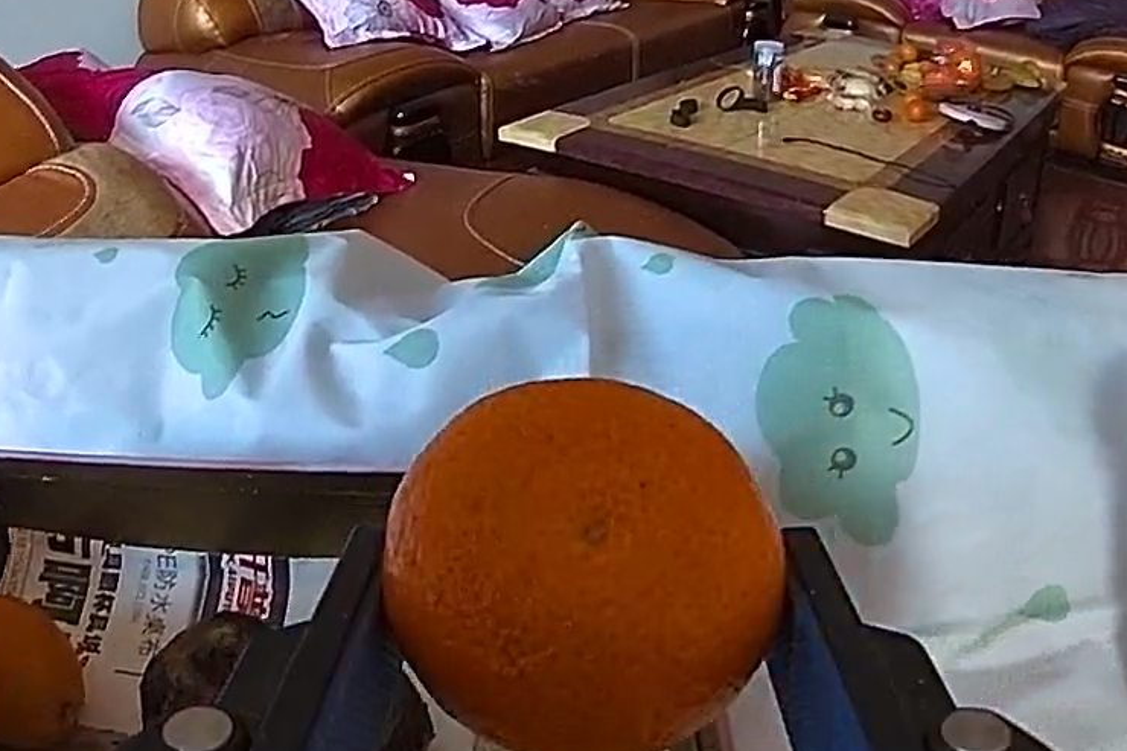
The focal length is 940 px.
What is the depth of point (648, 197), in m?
1.540
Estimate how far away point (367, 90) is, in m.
2.011
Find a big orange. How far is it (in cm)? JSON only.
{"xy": [579, 562], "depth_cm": 9.3}
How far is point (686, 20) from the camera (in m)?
3.076
